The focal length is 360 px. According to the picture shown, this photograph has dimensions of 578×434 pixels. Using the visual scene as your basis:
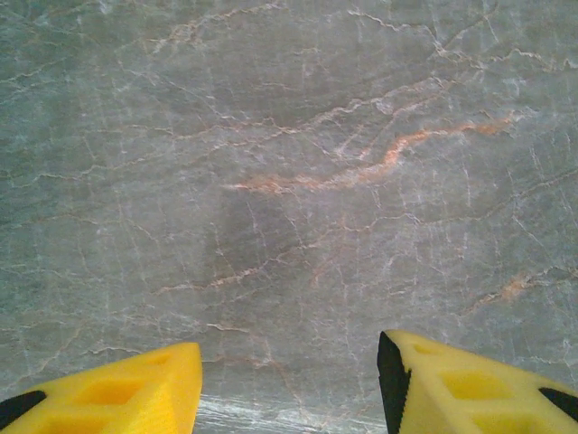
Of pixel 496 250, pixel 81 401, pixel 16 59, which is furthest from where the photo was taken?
pixel 496 250

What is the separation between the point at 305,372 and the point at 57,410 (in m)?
0.168

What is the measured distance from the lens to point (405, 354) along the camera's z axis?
0.239 ft

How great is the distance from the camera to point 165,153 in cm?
19.3

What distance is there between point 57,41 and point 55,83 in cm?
2.2

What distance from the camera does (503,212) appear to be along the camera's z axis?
0.214m

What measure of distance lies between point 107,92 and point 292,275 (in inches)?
5.56

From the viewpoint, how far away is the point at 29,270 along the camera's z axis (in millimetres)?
189

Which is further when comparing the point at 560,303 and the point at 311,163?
the point at 560,303

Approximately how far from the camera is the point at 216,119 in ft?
0.638

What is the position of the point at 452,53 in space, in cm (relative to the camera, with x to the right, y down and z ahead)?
(9.8, -9.6, 20.6)

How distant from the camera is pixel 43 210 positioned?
0.188m

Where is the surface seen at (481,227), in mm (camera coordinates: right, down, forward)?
(119, 6, 214)

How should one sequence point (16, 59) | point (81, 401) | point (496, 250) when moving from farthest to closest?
point (496, 250), point (16, 59), point (81, 401)

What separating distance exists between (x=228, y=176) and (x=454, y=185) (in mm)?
133

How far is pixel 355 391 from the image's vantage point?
211 millimetres

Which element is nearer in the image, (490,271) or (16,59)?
(16,59)

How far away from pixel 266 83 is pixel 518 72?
15.1 cm

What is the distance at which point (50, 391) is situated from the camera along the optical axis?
2.53 inches

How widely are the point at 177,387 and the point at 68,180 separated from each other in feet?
0.518

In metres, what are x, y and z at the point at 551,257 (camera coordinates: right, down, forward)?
(0.167, 0.025, 0.219)

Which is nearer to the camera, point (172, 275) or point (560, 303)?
point (172, 275)

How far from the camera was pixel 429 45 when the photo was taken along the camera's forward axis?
0.204 metres
